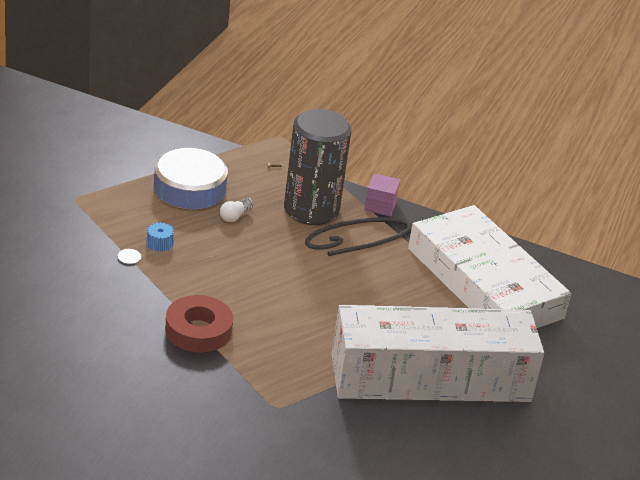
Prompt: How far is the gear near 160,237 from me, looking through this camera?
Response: 1.67 m

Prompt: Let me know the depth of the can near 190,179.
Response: 1.74 m

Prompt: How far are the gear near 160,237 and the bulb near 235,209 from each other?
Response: 0.10 m

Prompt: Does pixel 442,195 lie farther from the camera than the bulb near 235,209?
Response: Yes

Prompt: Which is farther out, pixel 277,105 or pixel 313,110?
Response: Pixel 277,105

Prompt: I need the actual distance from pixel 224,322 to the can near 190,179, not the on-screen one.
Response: 0.24 m

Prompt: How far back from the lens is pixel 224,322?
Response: 1.57 m

